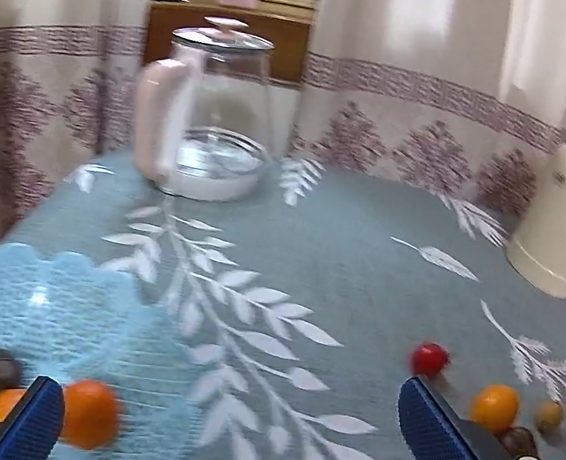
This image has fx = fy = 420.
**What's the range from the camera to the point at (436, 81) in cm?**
63.3 centimeters

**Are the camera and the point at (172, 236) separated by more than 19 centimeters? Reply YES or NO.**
YES

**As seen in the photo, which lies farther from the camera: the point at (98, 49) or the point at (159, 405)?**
The point at (98, 49)

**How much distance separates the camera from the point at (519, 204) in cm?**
71.6 centimeters

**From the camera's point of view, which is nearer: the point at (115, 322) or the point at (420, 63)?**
The point at (115, 322)

